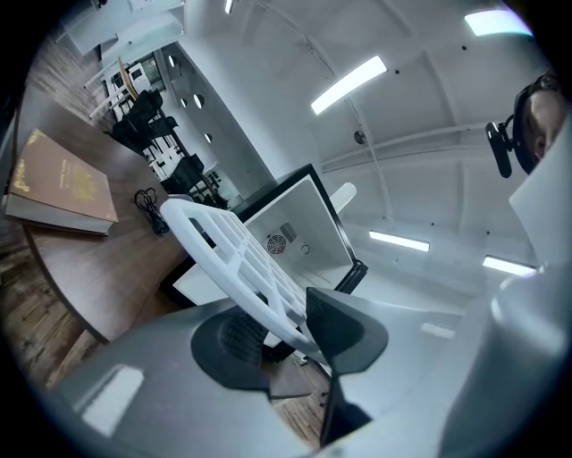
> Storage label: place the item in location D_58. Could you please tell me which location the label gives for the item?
The label gives the location as D_58.
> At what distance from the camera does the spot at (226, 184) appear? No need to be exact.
It's roughly 3.2 meters from the lens.
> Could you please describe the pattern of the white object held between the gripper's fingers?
An open grid of slots
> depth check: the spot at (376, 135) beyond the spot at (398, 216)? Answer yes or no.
no
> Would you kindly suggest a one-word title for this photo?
Gripper
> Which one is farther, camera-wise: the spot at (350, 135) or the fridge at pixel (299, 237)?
The spot at (350, 135), it's more distant.
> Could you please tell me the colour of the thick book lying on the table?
Brown
